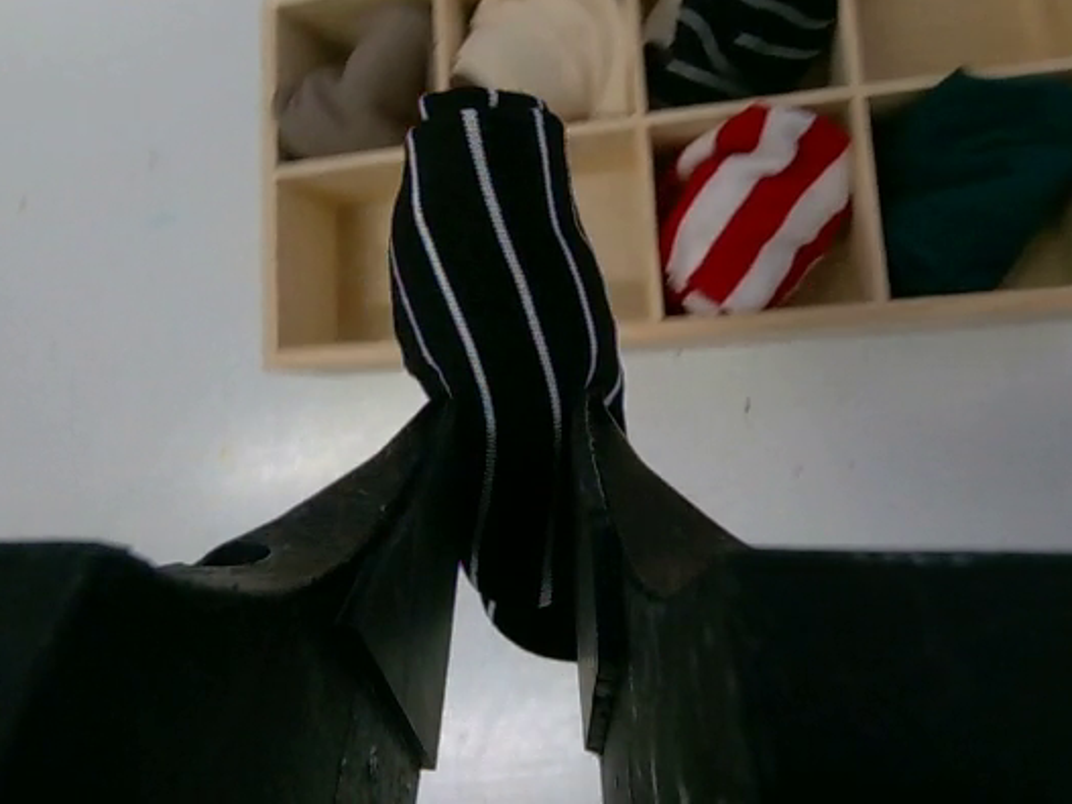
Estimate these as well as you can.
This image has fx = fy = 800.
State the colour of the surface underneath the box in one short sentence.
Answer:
The surface is a pale greyish white.
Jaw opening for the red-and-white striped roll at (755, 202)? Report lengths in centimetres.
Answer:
6.7 centimeters.
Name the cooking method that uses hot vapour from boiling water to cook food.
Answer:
Steaming
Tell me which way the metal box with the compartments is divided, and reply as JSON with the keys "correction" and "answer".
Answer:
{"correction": "The box is made of light wood, not metal.", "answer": "It is divided into a grid of compartments, with at least two rows visible."}
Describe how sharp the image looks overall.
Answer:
Somewhat soft and slightly blurry
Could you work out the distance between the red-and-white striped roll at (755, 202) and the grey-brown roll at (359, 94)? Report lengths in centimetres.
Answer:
16.3 centimeters.
